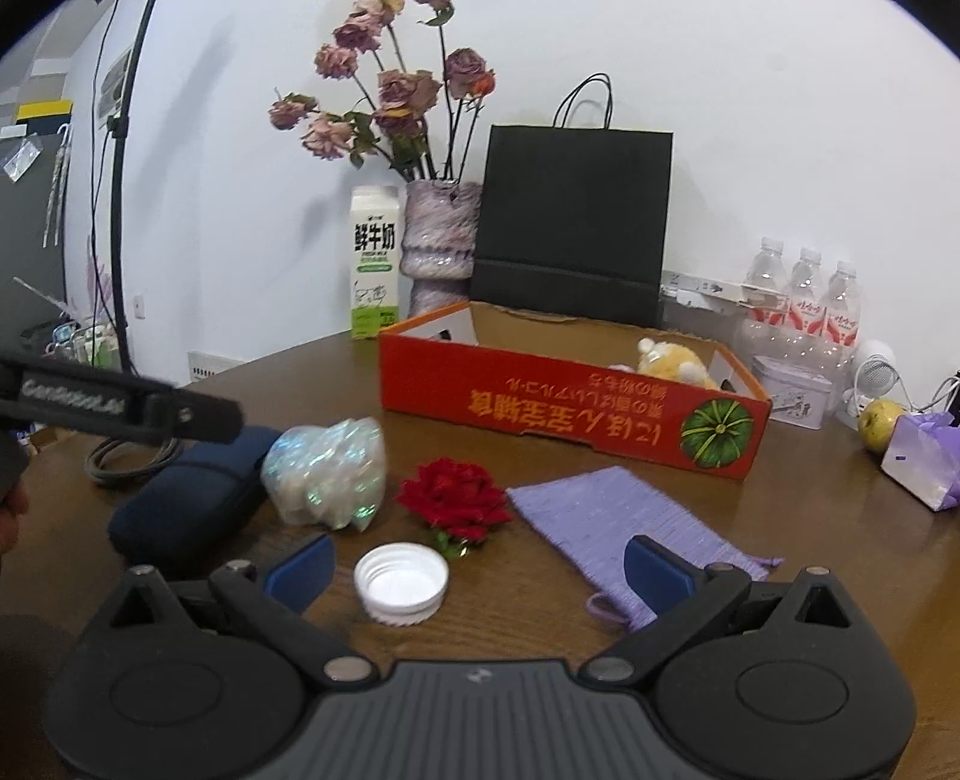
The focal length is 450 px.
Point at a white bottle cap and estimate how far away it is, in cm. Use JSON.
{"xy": [401, 581], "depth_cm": 18.6}
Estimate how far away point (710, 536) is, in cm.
23.8
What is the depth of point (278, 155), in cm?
78.3
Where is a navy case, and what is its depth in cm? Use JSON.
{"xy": [192, 498], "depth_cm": 20.6}
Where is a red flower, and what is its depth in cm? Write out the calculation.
Pixel: (455, 498)
Edges: (418, 468), (495, 526)
Span in pixels = sqrt((495 - 418)^2 + (526 - 468)^2) = 96 px
Real span ≈ 5.3 cm
Depth = focal length * real span / span in pixels = 450 * 5.3 / 96 = 24.8 cm
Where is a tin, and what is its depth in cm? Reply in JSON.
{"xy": [792, 390], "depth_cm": 44.5}
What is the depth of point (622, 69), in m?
0.48
